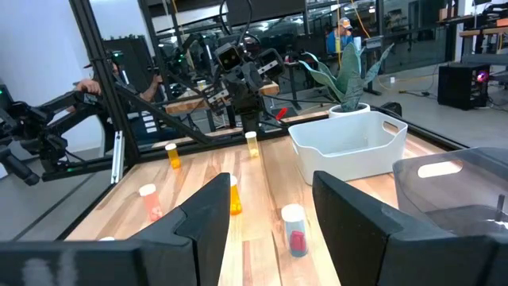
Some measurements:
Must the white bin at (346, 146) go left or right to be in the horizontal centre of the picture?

Left

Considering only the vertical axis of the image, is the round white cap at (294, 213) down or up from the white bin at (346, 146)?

Down

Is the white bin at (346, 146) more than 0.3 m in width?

Nope

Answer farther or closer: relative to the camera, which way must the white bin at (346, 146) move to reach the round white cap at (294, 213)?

Closer

